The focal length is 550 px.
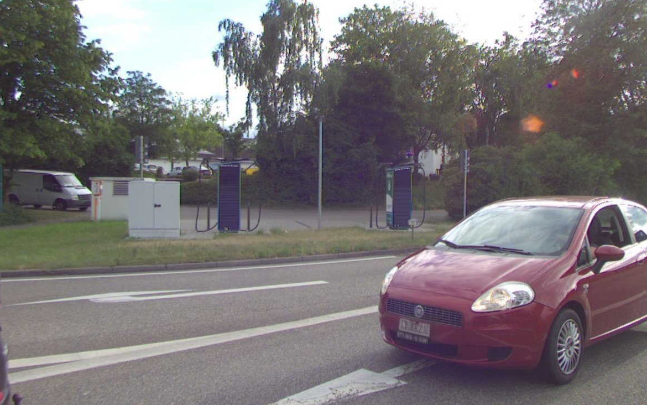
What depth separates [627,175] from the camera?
3292 centimetres

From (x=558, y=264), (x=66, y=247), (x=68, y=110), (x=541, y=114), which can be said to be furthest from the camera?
(x=541, y=114)

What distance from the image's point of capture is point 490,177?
25110 millimetres

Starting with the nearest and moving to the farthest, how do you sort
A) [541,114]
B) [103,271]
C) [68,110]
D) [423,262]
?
1. [423,262]
2. [103,271]
3. [68,110]
4. [541,114]

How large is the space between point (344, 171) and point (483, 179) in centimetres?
1337

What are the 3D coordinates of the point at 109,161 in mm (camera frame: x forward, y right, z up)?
(35318, -14009, 2581)

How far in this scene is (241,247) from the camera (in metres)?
13.4

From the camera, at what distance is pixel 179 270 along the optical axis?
10400 millimetres

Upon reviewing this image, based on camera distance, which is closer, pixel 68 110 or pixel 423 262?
pixel 423 262

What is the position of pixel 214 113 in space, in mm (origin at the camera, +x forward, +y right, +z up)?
(71861, -14499, 11300)

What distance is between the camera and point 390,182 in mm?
20257

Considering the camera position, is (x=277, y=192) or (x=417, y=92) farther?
(x=417, y=92)

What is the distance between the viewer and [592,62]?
3185 centimetres

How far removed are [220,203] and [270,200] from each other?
1849cm

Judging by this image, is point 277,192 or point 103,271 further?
point 277,192

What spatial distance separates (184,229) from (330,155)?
19717 millimetres

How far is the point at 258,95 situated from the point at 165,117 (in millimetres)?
12817

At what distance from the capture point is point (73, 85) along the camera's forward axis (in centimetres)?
2081

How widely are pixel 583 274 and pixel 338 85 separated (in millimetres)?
31883

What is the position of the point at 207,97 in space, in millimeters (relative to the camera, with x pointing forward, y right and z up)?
(71136, -15267, 13215)

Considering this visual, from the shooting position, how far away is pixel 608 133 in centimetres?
3467

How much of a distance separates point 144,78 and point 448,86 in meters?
25.7

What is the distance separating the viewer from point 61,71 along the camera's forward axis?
2094cm
